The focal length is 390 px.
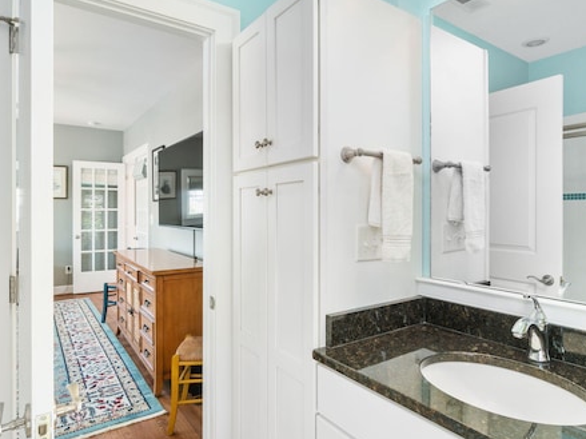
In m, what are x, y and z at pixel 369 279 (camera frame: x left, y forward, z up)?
(-0.27, 1.36, -0.21)

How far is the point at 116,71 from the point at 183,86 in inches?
25.0

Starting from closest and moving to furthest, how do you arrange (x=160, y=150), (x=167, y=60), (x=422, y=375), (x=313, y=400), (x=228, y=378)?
1. (x=422, y=375)
2. (x=313, y=400)
3. (x=228, y=378)
4. (x=167, y=60)
5. (x=160, y=150)

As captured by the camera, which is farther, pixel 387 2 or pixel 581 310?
pixel 387 2

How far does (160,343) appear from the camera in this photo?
2.82m

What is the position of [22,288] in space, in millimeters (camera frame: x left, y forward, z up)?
(680, 998, -173)

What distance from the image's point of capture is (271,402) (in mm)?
1455

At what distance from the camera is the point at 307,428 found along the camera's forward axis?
1.26 metres

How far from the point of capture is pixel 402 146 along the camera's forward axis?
1.44 m

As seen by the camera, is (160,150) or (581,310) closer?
(581,310)

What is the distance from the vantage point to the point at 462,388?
1.16 meters

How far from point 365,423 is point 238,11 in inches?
69.1

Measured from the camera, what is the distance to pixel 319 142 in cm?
121

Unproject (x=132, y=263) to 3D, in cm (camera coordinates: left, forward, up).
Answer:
(140, 343, -38)

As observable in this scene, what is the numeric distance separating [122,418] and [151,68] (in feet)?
9.77

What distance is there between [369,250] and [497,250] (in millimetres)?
460

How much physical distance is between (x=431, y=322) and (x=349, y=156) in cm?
74

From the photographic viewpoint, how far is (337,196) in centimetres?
126

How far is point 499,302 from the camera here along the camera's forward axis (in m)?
1.28

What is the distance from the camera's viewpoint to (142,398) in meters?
2.78

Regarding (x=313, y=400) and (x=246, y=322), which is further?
(x=246, y=322)

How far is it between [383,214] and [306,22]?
2.22 feet

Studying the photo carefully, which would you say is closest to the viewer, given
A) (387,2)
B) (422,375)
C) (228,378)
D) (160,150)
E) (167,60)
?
(422,375)
